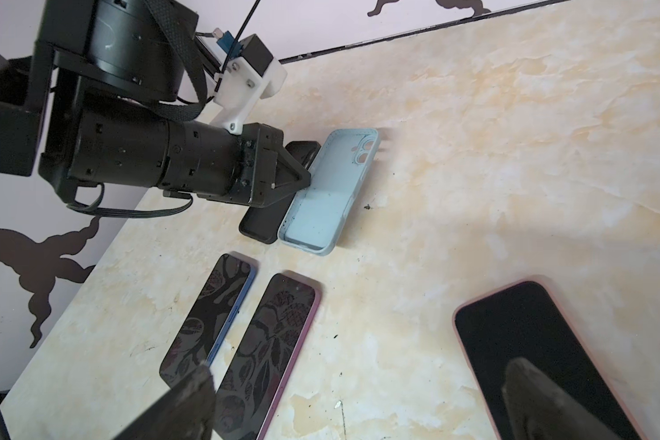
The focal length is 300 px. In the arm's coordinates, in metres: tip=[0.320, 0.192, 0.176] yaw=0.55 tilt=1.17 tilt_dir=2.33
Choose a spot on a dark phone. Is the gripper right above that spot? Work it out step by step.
Dark phone: at (263, 360)
Spot straight below the gripper: (457, 419)
Offset right in the image ≈ -0.177 m
Offset up in the image ≈ 0.051 m
Image right, in the arm's axes = (cos(yaw), sin(yaw)) = (cos(0.55), sin(0.55)) = (0.853, 0.523)
Image up, in the arm's axes = (-sin(yaw), cos(yaw)) = (-0.523, 0.853)
Move = offset right * image right + offset up * image up = -0.177 * (0.853, 0.523) + 0.051 * (-0.523, 0.853) = (-0.178, -0.049) m
Goal = tip + move = (0.320, 0.192) + (-0.178, -0.049) = (0.142, 0.143) m
Length of the move = sqrt((-0.178)^2 + (-0.049)^2) = 0.185 m
Lined up (within 0.02 m)? 0.185 >= 0.02, so no
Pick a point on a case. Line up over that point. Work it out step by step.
Case: at (311, 228)
Spot straight below the gripper: (457, 419)
Offset right in the image ≈ -0.116 m
Offset up in the image ≈ 0.164 m
Image right, in the arm's axes = (cos(yaw), sin(yaw)) = (cos(0.55), sin(0.55)) = (0.853, 0.523)
Image up, in the arm's axes = (-sin(yaw), cos(yaw)) = (-0.523, 0.853)
Move = offset right * image right + offset up * image up = -0.116 * (0.853, 0.523) + 0.164 * (-0.523, 0.853) = (-0.185, 0.079) m
Goal = tip + move = (0.320, 0.192) + (-0.185, 0.079) = (0.135, 0.271) m
Length of the move = sqrt((-0.185)^2 + 0.079^2) = 0.201 m
Lined up already (within 0.02 m)? 0.201 >= 0.02, so no
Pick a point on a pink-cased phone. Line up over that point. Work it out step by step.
Pink-cased phone: at (542, 280)
Spot straight below the gripper: (457, 419)
Offset right in the image ≈ 0.081 m
Offset up in the image ≈ 0.079 m
Image right, in the arm's axes = (cos(yaw), sin(yaw)) = (cos(0.55), sin(0.55)) = (0.853, 0.523)
Image up, in the arm's axes = (-sin(yaw), cos(yaw)) = (-0.523, 0.853)
Move = offset right * image right + offset up * image up = 0.081 * (0.853, 0.523) + 0.079 * (-0.523, 0.853) = (0.028, 0.110) m
Goal = tip + move = (0.320, 0.192) + (0.028, 0.110) = (0.348, 0.302) m
Length of the move = sqrt(0.028^2 + 0.110^2) = 0.114 m
Lined up already (within 0.02 m)? 0.114 >= 0.02, so no
